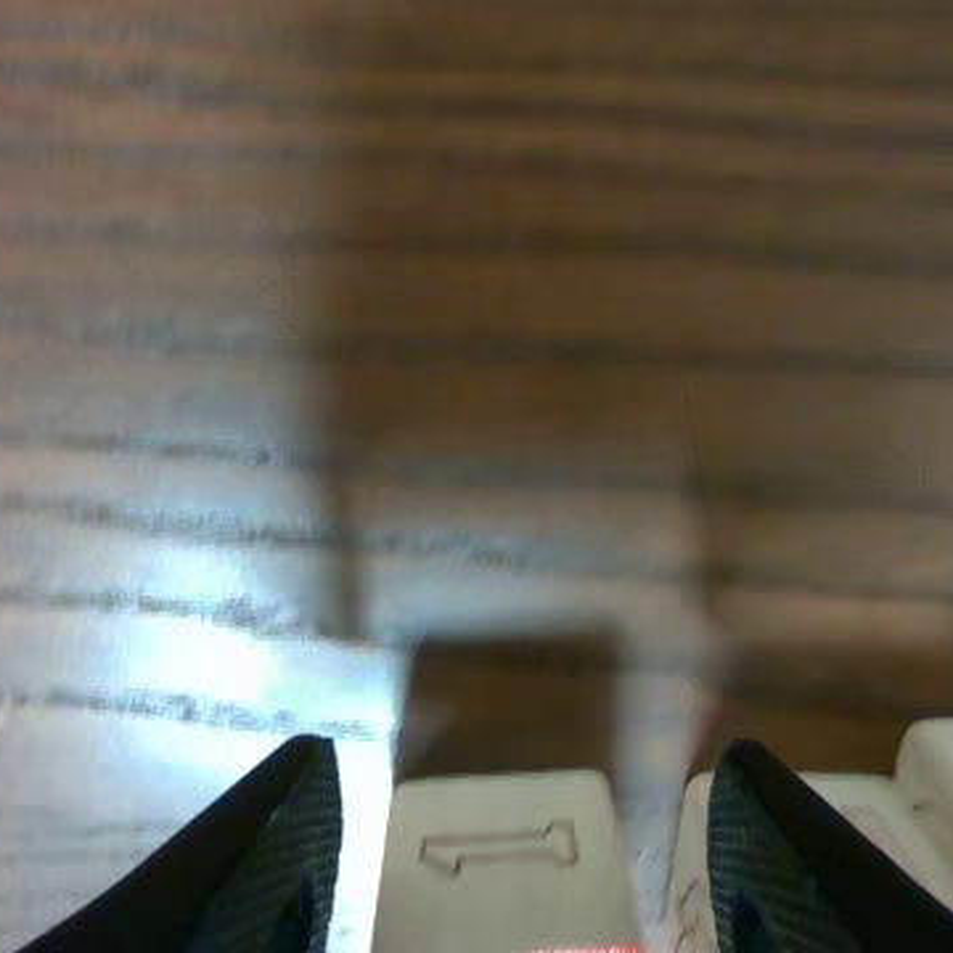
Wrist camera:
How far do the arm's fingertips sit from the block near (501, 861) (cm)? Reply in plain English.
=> 1.1 centimetres.
